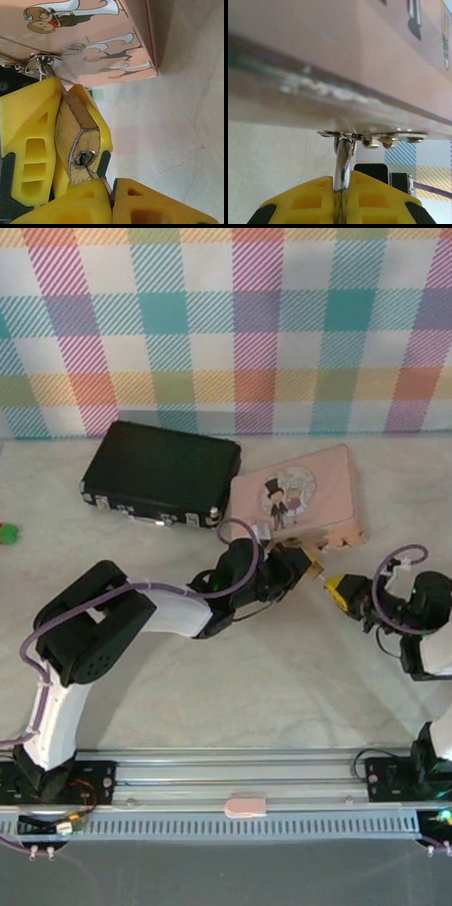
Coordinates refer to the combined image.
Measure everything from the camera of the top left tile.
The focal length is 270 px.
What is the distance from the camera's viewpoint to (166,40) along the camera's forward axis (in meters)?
0.23

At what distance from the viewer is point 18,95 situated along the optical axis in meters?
0.13

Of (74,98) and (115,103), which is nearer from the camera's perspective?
(74,98)

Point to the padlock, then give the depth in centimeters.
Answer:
(75, 128), 10.6 centimeters

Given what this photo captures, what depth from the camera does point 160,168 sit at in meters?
0.28

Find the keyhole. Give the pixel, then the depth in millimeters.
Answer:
[83, 158], 111 millimeters

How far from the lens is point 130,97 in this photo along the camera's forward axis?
359 millimetres

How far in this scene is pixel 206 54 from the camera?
172 mm

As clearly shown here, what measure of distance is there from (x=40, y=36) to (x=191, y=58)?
115 millimetres

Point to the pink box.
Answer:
(29, 12)

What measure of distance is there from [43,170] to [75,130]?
37 mm

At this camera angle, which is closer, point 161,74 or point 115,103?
point 161,74

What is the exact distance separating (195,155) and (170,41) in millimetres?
95

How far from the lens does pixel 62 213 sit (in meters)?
0.07

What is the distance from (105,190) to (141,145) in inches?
10.01

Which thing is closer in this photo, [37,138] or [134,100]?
[37,138]

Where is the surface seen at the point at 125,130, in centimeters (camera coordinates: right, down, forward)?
(2.0, 2.7, 40.6)

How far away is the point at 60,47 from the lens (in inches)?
5.55

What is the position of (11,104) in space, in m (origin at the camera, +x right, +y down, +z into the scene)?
(-0.049, -0.004, 0.128)

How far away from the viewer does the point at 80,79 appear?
0.701 ft
